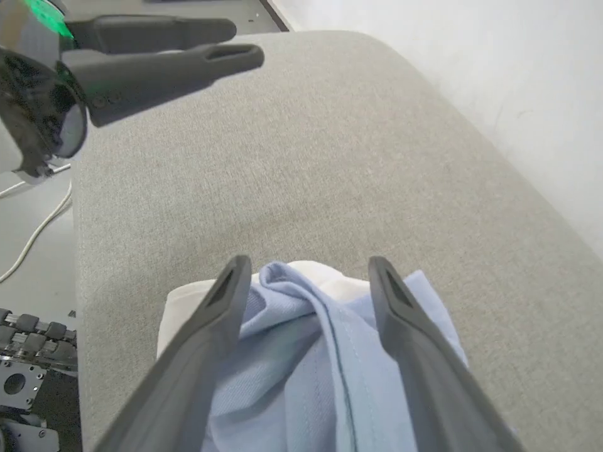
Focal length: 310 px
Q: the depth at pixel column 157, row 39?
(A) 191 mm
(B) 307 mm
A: A
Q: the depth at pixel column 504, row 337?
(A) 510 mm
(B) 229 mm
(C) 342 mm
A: B
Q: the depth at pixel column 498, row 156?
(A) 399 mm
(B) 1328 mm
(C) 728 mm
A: A
